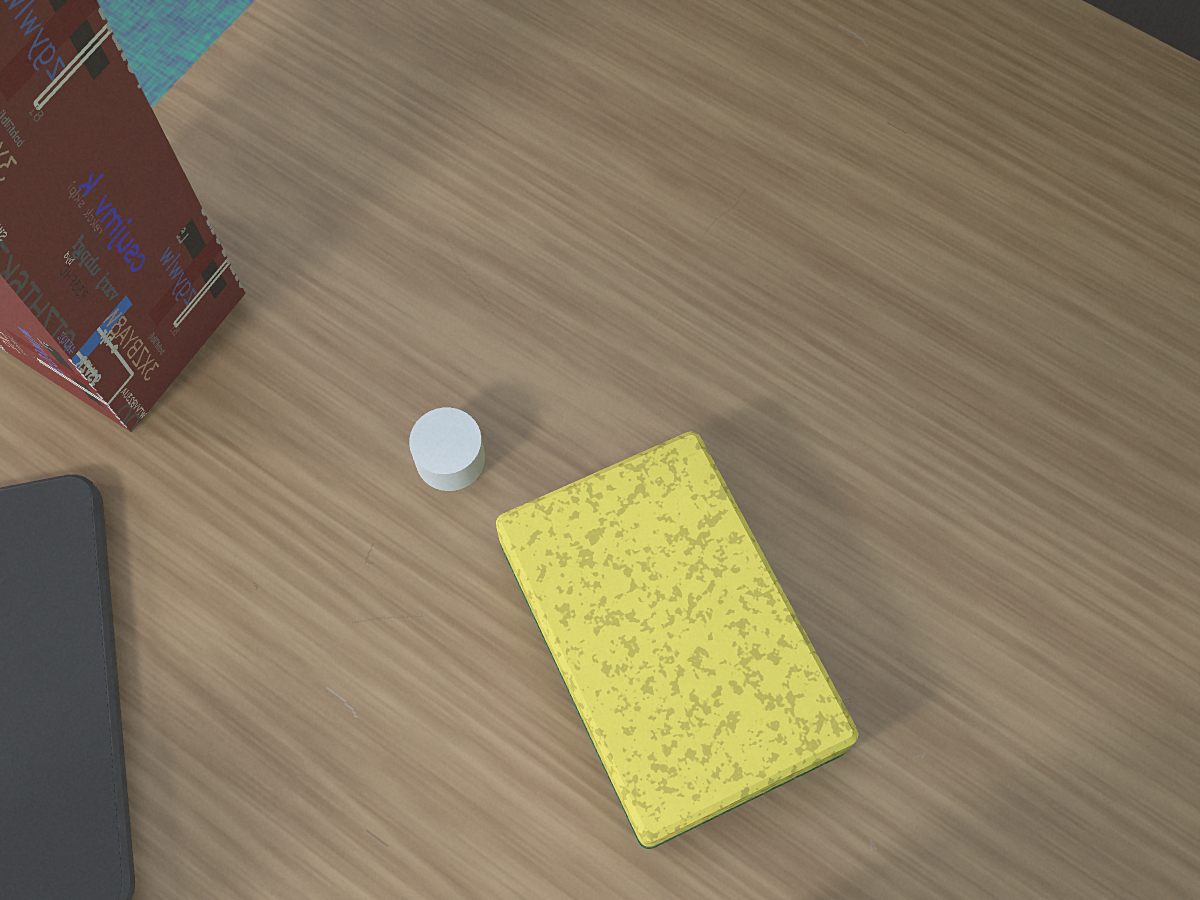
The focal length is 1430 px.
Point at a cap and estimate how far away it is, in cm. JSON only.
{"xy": [447, 449], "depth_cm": 47.8}
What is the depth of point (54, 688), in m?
0.458
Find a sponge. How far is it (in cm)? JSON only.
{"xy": [674, 638], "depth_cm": 44.5}
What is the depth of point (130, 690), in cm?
46.6
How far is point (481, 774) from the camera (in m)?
0.455
